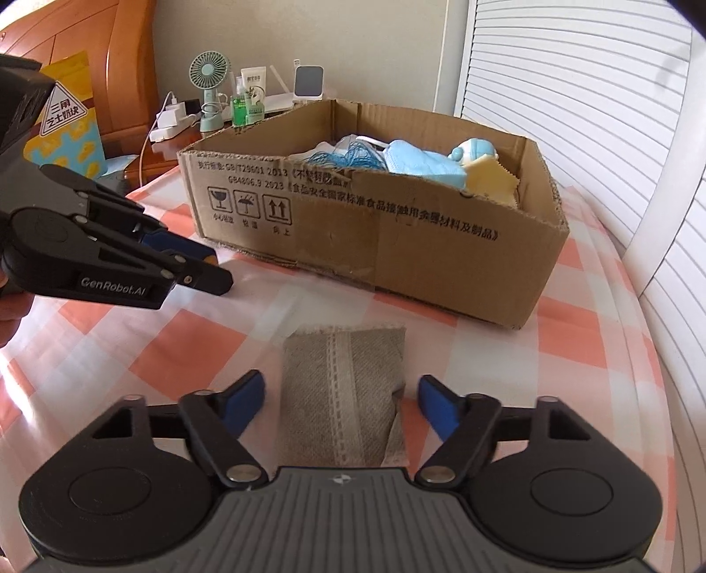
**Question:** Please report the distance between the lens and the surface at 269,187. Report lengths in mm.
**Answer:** 187

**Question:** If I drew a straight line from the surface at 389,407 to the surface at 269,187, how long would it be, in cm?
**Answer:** 14

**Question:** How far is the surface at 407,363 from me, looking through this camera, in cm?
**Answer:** 17

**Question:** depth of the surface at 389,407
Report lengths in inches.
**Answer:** 5

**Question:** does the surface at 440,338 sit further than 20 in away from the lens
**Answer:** no

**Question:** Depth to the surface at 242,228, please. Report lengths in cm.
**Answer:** 22

